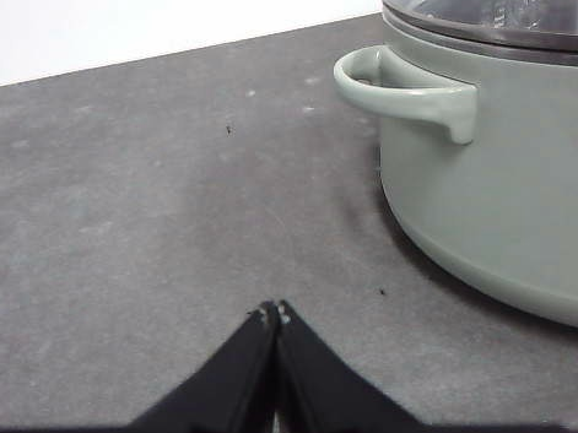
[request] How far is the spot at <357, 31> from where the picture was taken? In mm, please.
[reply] About 697 mm.
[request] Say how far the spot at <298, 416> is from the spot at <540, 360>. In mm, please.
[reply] About 200 mm.
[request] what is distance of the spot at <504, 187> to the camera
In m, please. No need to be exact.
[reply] About 0.23 m.
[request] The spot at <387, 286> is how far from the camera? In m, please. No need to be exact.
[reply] About 0.31 m.
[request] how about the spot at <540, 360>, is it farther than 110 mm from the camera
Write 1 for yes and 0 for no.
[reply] 1
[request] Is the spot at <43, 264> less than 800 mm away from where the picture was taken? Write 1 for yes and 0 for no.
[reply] 1
